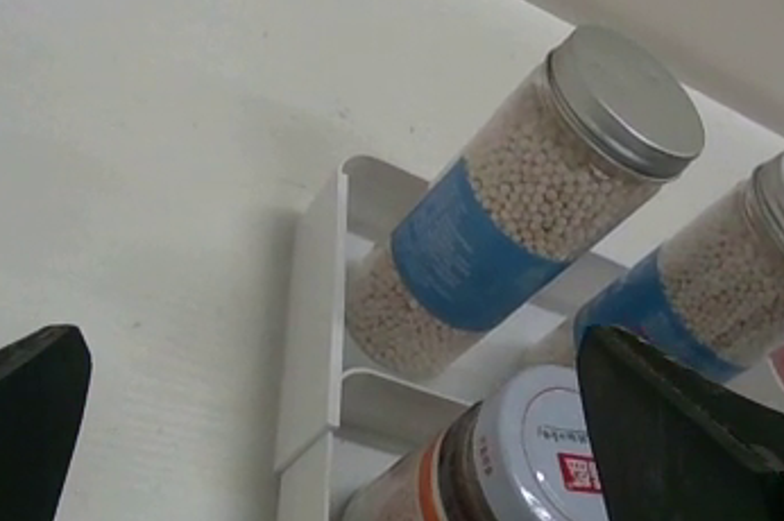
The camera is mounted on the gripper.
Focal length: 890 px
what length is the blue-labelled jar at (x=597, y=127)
About 0.157 metres.

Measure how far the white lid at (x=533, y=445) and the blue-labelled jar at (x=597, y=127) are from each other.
About 0.098 metres.

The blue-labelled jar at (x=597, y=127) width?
About 0.053 metres.

